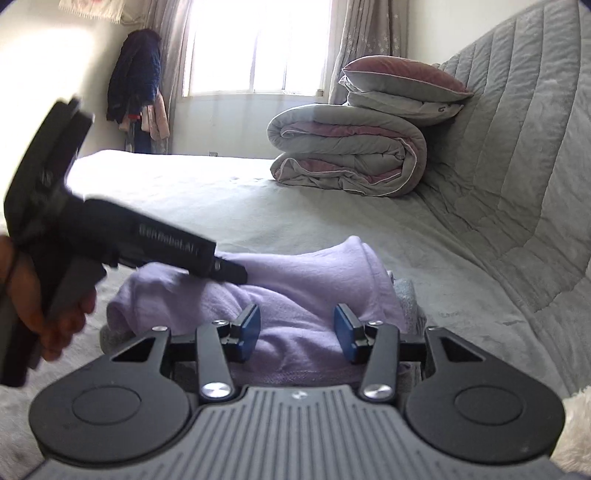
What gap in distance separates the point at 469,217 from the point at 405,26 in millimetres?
2190

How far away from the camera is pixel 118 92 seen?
1.842 meters

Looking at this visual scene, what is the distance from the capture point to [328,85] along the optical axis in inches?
80.38

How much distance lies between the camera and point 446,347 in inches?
2.94

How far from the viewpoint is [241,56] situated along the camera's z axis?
2137 mm

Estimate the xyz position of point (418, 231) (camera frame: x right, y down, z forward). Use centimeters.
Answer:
(24.1, -2.6, 51.4)

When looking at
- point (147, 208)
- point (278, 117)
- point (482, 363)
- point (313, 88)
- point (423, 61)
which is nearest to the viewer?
point (482, 363)

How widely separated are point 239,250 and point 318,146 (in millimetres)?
538

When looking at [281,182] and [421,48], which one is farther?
[421,48]

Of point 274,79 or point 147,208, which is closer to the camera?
point 147,208

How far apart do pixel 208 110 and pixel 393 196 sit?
218.0cm

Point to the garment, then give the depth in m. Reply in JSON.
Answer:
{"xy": [314, 281], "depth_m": 0.155}

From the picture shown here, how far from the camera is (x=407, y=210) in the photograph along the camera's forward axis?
2.142 feet

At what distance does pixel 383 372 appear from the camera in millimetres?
63

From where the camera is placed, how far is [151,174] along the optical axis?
90.6 centimetres

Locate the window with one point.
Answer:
[255,43]

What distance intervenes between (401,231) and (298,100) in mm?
2059

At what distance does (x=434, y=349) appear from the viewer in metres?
0.071

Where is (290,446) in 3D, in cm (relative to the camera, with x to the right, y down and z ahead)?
(-0.1, 3.7, 4.1)
